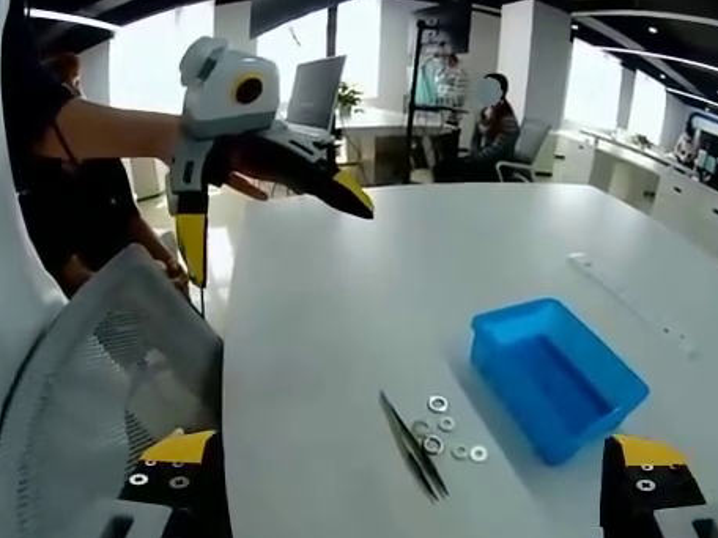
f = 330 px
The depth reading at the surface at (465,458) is 236 mm.
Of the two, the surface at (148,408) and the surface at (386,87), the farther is the surface at (386,87).
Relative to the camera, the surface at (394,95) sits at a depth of 3706 mm.
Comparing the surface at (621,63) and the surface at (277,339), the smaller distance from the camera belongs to the surface at (277,339).
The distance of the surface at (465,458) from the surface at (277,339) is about 244 mm.
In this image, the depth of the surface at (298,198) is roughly 801 mm.
